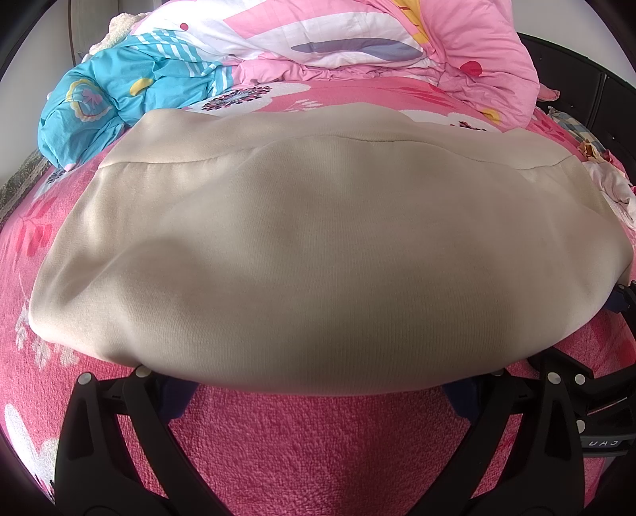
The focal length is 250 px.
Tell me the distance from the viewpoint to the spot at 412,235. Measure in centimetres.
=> 8.3 centimetres
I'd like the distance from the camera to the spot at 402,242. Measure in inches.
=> 3.2 inches
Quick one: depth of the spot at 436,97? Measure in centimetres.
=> 42.2 centimetres
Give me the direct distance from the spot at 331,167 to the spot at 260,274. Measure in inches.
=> 2.6 inches
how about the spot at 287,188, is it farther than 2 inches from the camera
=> yep
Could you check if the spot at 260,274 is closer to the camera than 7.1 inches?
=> yep
